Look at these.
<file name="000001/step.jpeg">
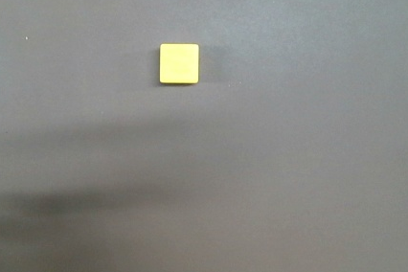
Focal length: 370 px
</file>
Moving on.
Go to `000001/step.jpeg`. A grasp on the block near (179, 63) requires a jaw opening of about 2 in.
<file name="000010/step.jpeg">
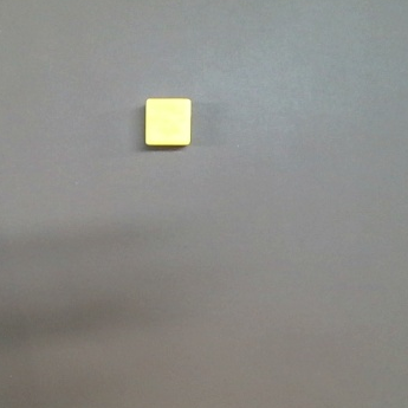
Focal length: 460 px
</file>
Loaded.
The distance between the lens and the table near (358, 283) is 23 in.
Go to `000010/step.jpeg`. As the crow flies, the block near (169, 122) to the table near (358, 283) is 13 in.
